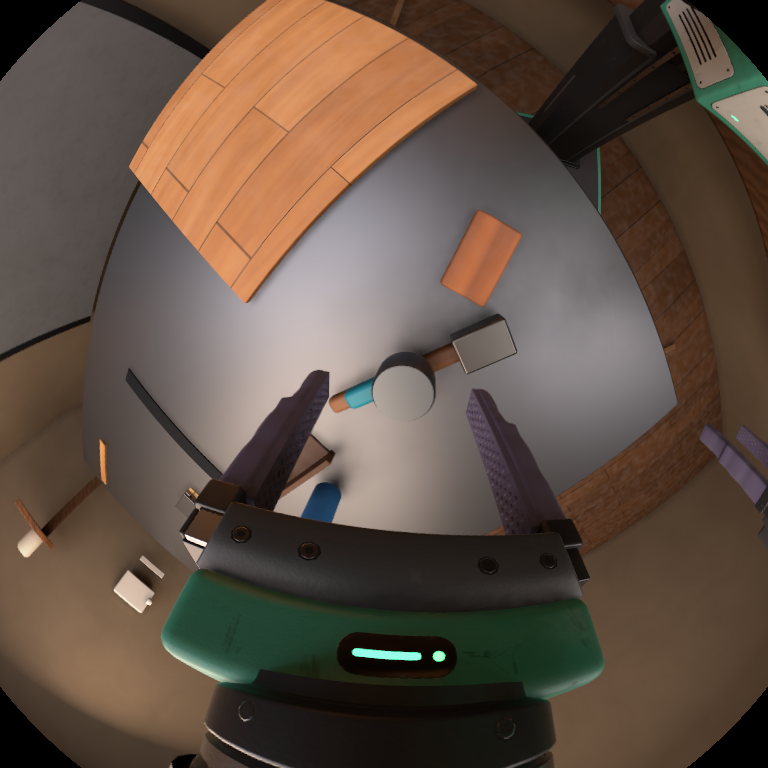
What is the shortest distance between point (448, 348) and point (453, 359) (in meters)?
0.017

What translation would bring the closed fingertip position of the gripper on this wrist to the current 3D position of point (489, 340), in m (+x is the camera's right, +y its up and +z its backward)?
(0.130, 0.062, -0.201)

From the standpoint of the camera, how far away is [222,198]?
36.2 centimetres

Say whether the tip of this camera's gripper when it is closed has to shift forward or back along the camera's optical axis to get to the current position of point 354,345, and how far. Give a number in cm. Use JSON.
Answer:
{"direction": "forward", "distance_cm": 28.4}

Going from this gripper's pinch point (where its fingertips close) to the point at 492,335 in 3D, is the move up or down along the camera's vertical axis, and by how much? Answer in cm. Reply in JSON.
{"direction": "up", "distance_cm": 6.9}

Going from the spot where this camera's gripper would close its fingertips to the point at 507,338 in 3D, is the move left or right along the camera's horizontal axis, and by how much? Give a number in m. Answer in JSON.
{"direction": "right", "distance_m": 0.155}

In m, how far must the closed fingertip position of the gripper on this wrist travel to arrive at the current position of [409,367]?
0.192

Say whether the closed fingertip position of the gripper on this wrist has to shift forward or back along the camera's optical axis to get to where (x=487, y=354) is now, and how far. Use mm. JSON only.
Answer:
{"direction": "forward", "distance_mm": 209}

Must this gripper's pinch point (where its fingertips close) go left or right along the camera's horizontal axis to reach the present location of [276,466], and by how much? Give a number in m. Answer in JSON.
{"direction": "left", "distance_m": 0.045}

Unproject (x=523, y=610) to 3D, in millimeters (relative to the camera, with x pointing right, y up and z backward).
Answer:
(26, -43, -40)

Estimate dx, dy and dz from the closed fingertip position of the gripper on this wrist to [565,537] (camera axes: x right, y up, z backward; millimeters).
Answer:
(43, -39, 102)

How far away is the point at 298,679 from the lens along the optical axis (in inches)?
0.94

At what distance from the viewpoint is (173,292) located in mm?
459

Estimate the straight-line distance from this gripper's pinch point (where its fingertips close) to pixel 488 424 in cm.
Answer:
5.7

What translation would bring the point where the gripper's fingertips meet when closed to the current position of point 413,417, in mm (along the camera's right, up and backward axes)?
(30, -39, -216)

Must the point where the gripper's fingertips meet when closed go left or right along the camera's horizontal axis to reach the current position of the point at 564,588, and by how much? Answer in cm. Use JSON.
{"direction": "right", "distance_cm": 2.9}

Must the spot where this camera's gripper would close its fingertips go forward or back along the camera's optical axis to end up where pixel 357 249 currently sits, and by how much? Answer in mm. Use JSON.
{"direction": "forward", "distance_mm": 223}

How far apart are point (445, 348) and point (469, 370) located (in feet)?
0.156

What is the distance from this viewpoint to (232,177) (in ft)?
1.135

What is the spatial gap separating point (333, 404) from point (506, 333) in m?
0.284
